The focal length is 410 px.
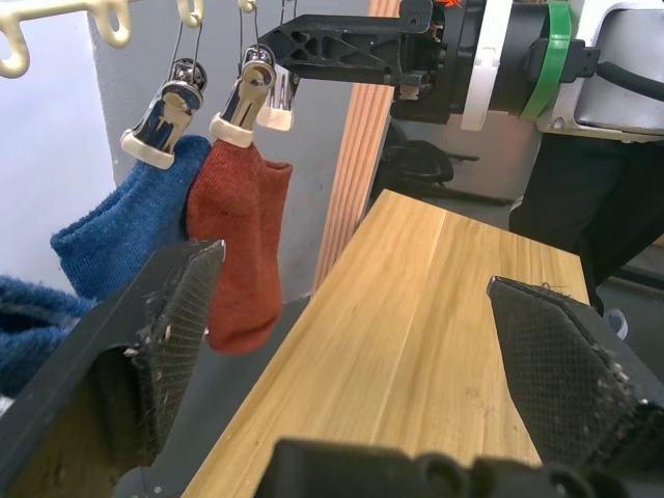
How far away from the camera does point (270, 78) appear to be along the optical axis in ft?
0.529

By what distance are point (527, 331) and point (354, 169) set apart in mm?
416

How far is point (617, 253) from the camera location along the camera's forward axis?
0.872 m

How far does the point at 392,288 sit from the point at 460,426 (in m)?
0.148

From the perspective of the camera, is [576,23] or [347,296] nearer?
[576,23]

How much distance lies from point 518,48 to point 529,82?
0.049 feet

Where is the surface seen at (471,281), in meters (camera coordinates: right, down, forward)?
(0.156, 0.039, 0.456)

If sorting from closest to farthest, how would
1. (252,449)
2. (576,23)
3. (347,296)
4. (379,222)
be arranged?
(576,23) → (252,449) → (347,296) → (379,222)

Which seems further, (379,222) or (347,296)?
(379,222)

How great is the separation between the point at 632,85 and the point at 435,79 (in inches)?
2.97

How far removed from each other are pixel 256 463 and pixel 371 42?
254 millimetres

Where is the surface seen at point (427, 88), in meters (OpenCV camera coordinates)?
(0.042, -0.070, 0.179)

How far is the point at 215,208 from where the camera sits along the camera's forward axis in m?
0.189

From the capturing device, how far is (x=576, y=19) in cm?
15.8

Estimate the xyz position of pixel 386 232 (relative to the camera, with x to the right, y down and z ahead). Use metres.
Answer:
(0.066, -0.017, 0.500)

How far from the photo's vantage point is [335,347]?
0.344 m

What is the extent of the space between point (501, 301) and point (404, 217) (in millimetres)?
442

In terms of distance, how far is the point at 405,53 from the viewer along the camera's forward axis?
16.7 centimetres

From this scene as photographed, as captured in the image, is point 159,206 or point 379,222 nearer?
point 159,206

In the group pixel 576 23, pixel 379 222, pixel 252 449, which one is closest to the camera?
pixel 576 23

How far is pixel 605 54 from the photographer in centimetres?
15.9

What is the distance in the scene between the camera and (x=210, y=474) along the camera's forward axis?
10.01 inches

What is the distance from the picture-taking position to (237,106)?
167 mm
